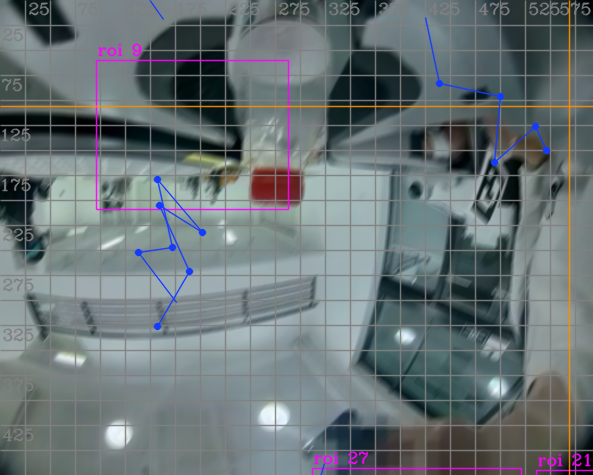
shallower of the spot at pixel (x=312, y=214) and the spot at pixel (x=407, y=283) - the spot at pixel (x=407, y=283)
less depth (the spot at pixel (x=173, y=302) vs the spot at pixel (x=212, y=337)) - the spot at pixel (x=173, y=302)
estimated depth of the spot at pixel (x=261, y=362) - 3.5 m
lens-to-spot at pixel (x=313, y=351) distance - 3.8 m
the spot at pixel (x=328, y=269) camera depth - 3.5 m
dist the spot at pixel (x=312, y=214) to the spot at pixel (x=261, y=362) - 3.8 m
